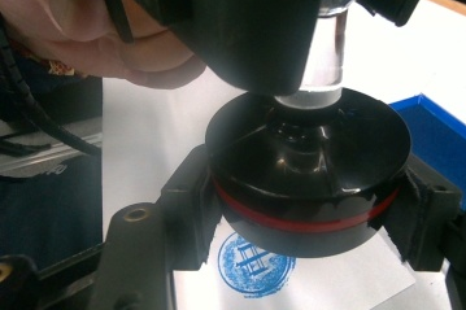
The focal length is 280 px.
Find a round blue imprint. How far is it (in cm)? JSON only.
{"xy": [251, 262], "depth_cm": 15.9}
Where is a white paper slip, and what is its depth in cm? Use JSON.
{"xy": [362, 276], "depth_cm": 15.2}
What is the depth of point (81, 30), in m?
0.085
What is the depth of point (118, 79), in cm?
29.7
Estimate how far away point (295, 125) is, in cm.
7.3
